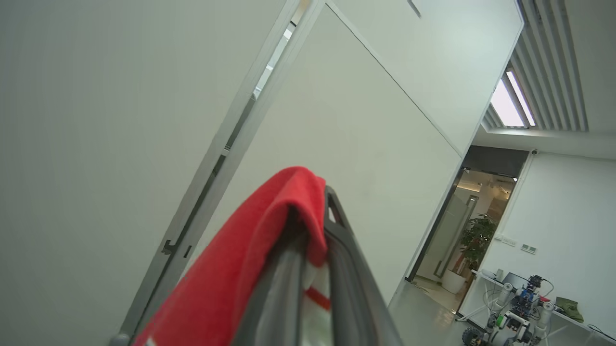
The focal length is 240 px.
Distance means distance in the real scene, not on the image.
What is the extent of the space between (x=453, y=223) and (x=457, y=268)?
2.285 ft

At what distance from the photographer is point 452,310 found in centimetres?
327.4

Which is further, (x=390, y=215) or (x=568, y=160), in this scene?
(x=568, y=160)

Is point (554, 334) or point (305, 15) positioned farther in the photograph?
point (554, 334)

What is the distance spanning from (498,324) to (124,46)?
10.178 ft

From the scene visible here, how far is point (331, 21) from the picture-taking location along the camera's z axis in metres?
0.646

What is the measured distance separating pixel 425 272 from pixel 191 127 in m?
4.230

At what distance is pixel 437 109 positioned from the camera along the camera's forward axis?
95.1cm

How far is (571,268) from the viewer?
7.829 ft

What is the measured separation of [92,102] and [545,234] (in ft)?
13.221

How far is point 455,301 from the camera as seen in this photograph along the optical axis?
3.406 meters

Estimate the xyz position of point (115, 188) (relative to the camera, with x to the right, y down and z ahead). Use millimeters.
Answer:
(-416, 35, 502)

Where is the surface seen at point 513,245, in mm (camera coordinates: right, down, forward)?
(2602, 928, 2902)

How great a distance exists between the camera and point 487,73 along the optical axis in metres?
1.068

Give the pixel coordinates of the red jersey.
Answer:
(240,278)

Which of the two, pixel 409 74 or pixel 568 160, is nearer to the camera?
pixel 409 74

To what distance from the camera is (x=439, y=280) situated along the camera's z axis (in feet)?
12.194

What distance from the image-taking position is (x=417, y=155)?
37.60 inches
